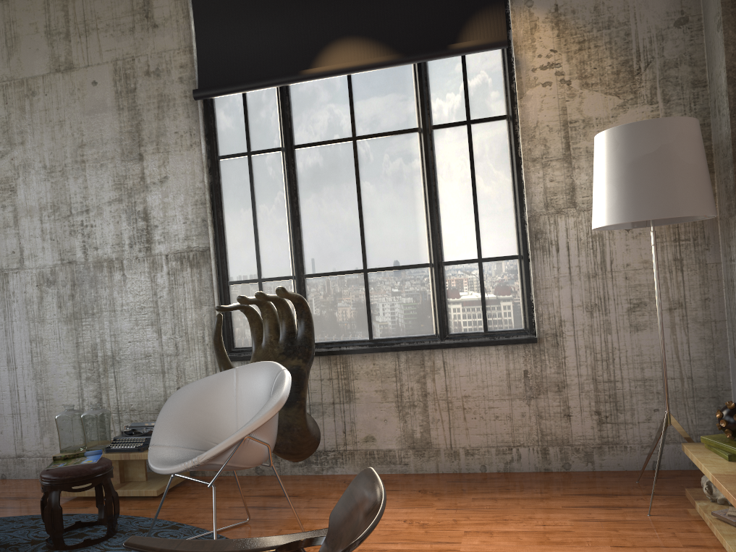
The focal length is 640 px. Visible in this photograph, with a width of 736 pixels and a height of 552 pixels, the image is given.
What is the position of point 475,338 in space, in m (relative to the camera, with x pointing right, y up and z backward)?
(0.81, -0.47, -4.79)

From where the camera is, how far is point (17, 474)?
5670 millimetres

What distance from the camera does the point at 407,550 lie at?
341 cm

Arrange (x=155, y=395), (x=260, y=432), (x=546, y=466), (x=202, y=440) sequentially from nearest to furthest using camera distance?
(x=260, y=432)
(x=202, y=440)
(x=546, y=466)
(x=155, y=395)

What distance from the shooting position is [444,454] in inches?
188

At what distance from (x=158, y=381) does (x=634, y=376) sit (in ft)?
12.2

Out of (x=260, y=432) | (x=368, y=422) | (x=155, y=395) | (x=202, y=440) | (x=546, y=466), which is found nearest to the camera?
(x=260, y=432)

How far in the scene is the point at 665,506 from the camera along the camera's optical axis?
12.3 feet

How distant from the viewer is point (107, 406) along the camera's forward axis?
5.45 m

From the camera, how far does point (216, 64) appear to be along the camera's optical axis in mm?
5208

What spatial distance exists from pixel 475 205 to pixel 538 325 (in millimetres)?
1006

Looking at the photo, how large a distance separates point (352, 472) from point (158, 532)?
5.03 ft

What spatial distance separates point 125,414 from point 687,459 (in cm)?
438

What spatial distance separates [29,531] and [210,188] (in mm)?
2822

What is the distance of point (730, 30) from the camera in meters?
3.99

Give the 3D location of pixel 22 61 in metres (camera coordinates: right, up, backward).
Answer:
(-3.01, 1.86, -5.66)

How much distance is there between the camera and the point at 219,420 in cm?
390

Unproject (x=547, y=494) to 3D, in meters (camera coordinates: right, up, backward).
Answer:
(1.16, -1.41, -4.11)

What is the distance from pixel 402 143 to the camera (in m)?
4.96

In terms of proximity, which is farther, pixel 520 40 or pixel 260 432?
pixel 520 40

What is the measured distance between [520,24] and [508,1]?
0.79 feet

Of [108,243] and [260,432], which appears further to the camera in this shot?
[108,243]

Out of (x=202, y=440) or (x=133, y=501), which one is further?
(x=133, y=501)
